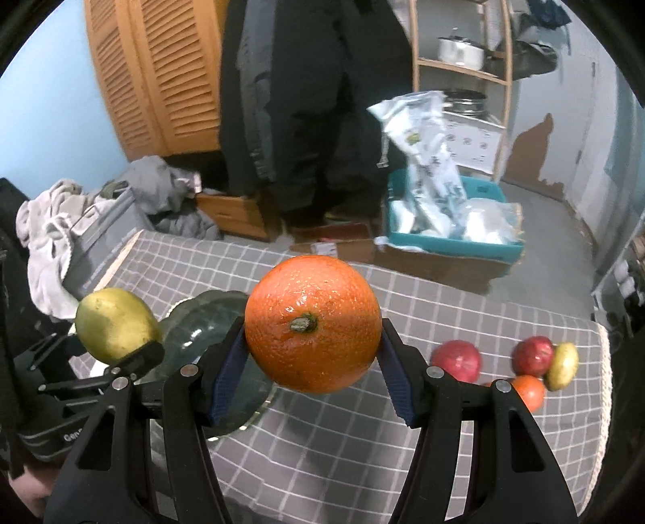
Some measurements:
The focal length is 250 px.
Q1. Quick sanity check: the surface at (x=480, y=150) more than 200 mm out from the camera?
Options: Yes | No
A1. Yes

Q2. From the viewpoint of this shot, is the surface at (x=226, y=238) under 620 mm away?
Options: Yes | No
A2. No

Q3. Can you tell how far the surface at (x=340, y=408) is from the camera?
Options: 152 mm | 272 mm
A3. 272 mm

